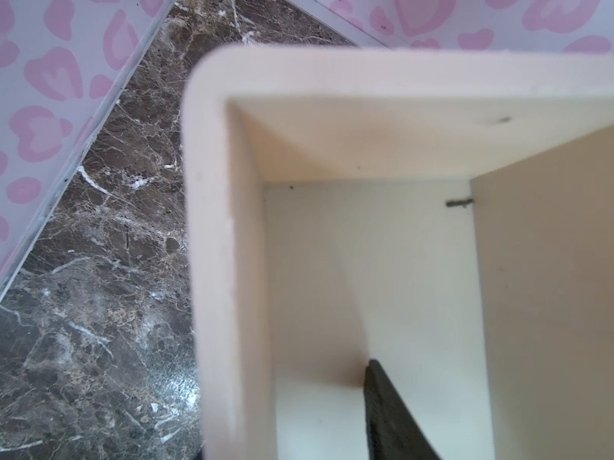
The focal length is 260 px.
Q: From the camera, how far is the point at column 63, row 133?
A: 30.1 cm
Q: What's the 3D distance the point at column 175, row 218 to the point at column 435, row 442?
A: 29.8 cm
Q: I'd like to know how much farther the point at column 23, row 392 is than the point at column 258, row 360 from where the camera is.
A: 22.2 cm
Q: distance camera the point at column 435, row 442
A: 10.7 cm
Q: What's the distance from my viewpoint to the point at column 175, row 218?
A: 30.2 cm
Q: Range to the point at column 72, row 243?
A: 29.5 cm
